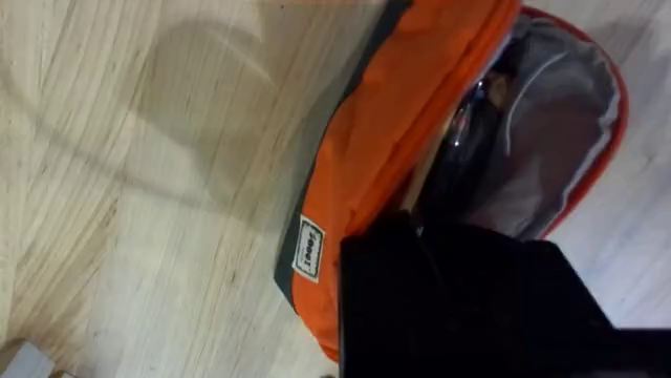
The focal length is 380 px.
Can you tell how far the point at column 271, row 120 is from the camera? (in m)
0.226 m.
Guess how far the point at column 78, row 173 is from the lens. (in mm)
219 mm.
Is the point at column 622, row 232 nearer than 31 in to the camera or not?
Yes.
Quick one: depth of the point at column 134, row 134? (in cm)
21.5 cm.
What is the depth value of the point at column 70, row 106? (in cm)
20.3 cm.
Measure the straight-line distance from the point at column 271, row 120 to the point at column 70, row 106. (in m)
0.105 m.
